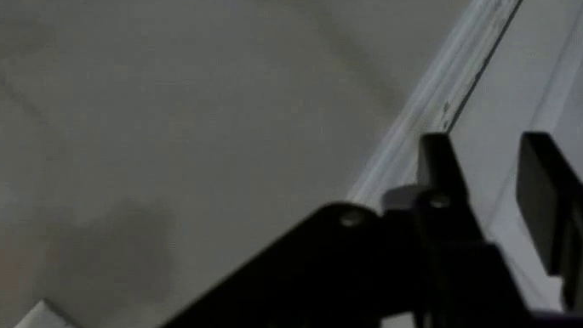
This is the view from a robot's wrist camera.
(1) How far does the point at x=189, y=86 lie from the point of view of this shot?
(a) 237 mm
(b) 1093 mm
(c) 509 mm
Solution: c
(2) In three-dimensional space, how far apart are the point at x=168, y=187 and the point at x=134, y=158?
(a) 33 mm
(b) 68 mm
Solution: a
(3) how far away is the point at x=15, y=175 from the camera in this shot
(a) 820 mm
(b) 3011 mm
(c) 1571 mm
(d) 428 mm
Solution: d
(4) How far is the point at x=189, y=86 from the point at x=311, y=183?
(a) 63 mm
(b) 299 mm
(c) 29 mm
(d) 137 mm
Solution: d
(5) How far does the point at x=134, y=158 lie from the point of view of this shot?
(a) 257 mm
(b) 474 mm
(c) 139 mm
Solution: b
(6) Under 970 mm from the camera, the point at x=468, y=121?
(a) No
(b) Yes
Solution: b
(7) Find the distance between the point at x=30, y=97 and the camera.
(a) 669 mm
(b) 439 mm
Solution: b
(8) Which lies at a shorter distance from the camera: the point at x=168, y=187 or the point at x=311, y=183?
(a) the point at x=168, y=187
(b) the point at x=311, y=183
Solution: a
